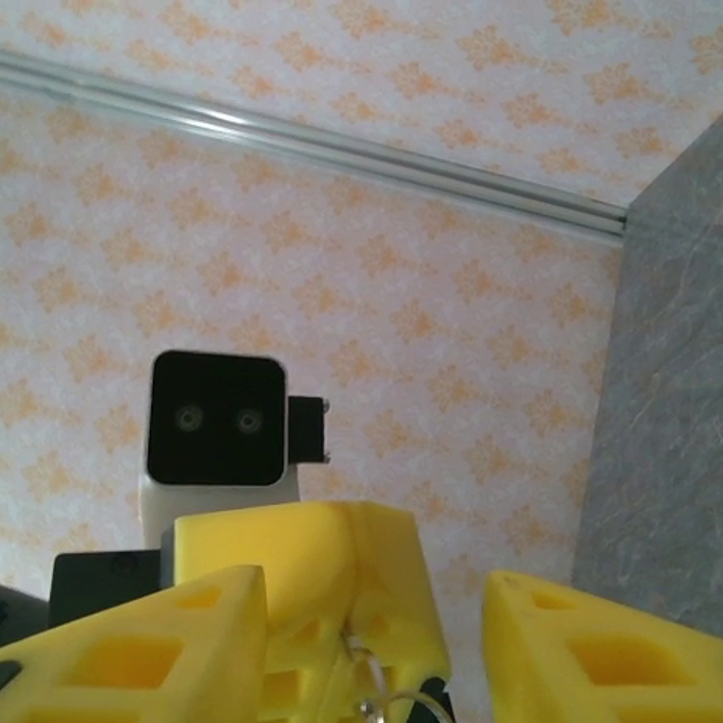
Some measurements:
Input: Give me the depth of the key near (x=371, y=673). Answer in cm.
Output: Approximately 10.4 centimetres
Input: How far does the key near (x=371, y=673) sit to either side of the jaws in cm?
Output: Left: 0.1 centimetres
Input: On the wrist camera, does the arm need to shift up or down to be pointed dead at the key near (x=371, y=673)?
Output: Down
